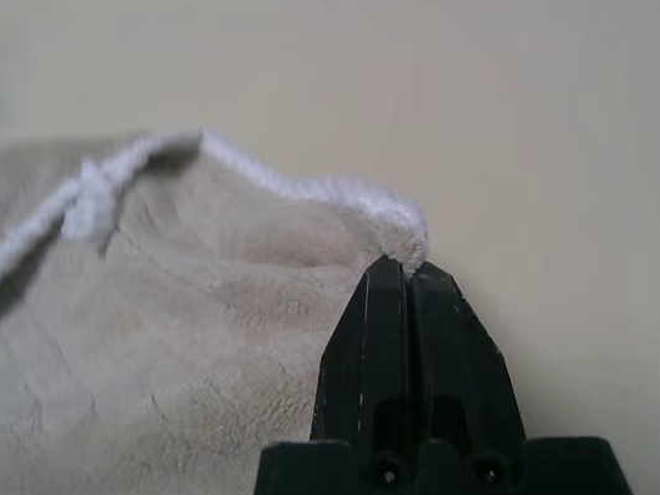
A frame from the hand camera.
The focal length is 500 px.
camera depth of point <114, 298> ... 17.2 cm.
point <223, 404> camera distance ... 14.8 cm.
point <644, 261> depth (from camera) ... 19.6 cm.
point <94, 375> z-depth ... 15.9 cm.
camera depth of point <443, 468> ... 6.2 cm.
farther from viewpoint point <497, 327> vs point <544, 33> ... Point <544, 33>.
